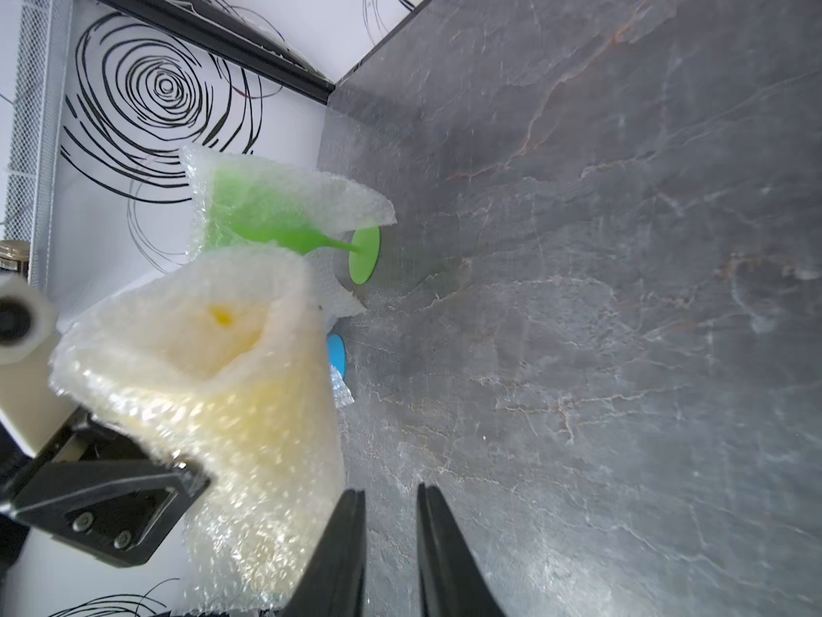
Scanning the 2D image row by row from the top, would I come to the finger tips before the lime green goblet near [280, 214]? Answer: No.
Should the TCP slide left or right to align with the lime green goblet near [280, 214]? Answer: Left.
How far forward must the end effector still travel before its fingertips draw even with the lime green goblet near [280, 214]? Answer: 25.5cm.
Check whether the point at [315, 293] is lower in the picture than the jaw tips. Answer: No.
